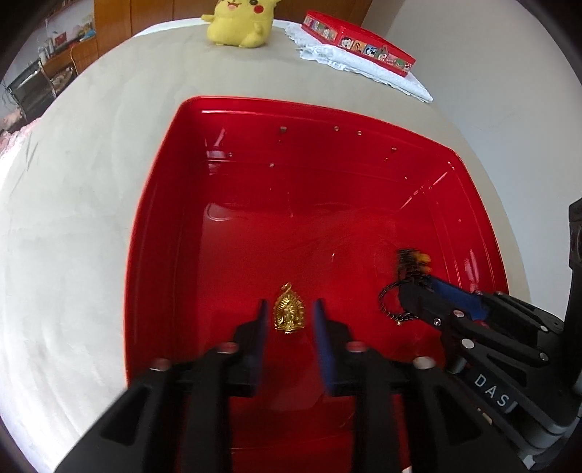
delta depth the gold pendant at (289,313) vs the large red tray at (156,218)?
(1) 43 mm (2) 83 mm
Answer: 1
In terms of depth, which comes first from the camera: the point at (250,374) or the folded white cloth at (367,68)?
(1) the folded white cloth at (367,68) (2) the point at (250,374)
Answer: 2
Compute the depth of the point at (138,159) in camera coordinates.
(1) 159 mm (2) 343 mm
Answer: 1
